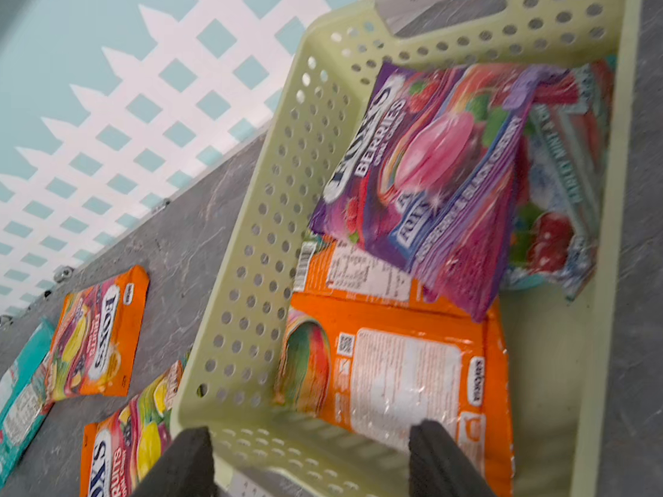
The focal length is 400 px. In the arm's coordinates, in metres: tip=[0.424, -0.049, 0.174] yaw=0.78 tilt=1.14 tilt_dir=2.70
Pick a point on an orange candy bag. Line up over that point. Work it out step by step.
Orange candy bag: pixel (391, 361)
Spot straight below the gripper: (488, 482)
Offset right in the image ~ -0.037 m
Offset up in the image ~ 0.056 m
Image right, in the arm's axes = (cos(yaw), sin(yaw)) = (cos(0.78), sin(0.78)) = (0.711, 0.703)
Image up, in the arm's axes = (-sin(yaw), cos(yaw)) = (-0.703, 0.711)
Move = offset right * image right + offset up * image up = -0.037 * (0.711, 0.703) + 0.056 * (-0.703, 0.711) = (-0.066, 0.014) m
Goal = tip + move = (0.424, -0.049) + (-0.066, 0.014) = (0.358, -0.035) m
Distance to move = sqrt((-0.066)**2 + 0.014**2) = 0.067 m
Lined up already (within 0.02 m)? 0.067 >= 0.02, so no
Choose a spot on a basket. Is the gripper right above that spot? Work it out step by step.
Basket: pixel (571, 24)
Spot straight below the gripper: (488, 482)
Offset right in the image ~ 0.103 m
Offset up in the image ~ 0.215 m
Image right, in the arm's axes = (cos(yaw), sin(yaw)) = (cos(0.78), sin(0.78)) = (0.711, 0.703)
Image up, in the arm's axes = (-sin(yaw), cos(yaw)) = (-0.703, 0.711)
Move = offset right * image right + offset up * image up = 0.103 * (0.711, 0.703) + 0.215 * (-0.703, 0.711) = (-0.078, 0.225) m
Goal = tip + move = (0.424, -0.049) + (-0.078, 0.225) = (0.346, 0.176) m
Distance to move = sqrt((-0.078)**2 + 0.225**2) = 0.238 m
Lined up (within 0.02 m)? 0.238 >= 0.02, so no
